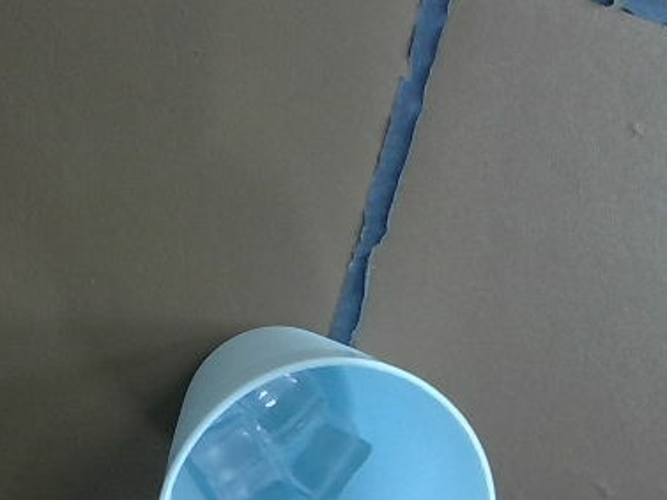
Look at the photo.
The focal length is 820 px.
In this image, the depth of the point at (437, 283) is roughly 10.8 in.
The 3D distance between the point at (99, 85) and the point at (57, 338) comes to 3.1 in.
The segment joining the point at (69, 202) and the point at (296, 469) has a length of 4.2 in.
